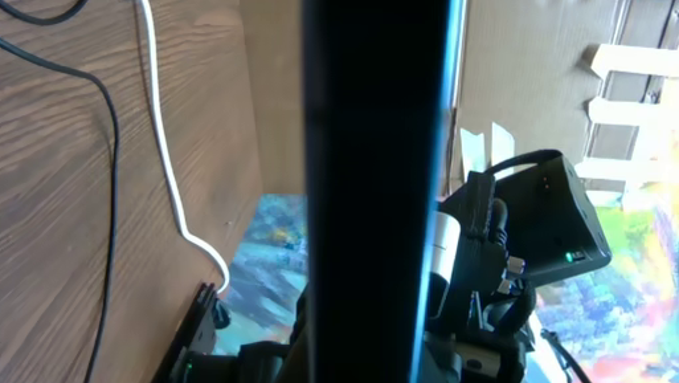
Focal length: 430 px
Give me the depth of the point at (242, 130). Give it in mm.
865 millimetres.
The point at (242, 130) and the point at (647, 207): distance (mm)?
964 millimetres.
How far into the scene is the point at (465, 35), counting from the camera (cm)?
84.2 centimetres.
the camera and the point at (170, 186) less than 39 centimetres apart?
No.
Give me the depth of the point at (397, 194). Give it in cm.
5.0 centimetres.
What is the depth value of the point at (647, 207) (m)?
1.025 metres.
